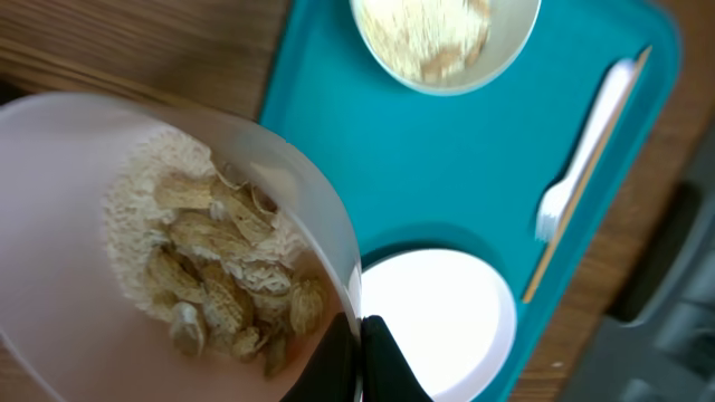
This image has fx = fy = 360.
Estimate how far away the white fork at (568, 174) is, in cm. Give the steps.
Real size ≈ 16.2 cm
Edge pixels: (537, 238), (626, 59)
Size in pixels = √((626 - 537)² + (238 - 59)²) = 200 px
Depth = focal length · real size / size in pixels = 360 · 16.2 / 200 = 29.2 cm
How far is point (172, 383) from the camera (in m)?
0.13
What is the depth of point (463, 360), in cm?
35.2
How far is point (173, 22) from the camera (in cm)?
22.9
